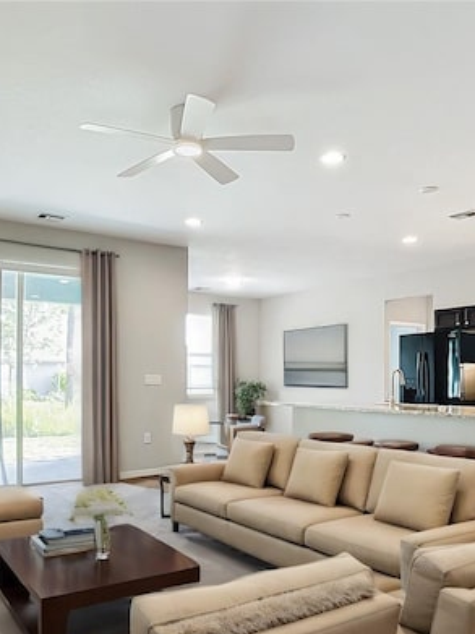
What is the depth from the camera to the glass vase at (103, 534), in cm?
295.5
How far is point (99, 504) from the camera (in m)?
2.91
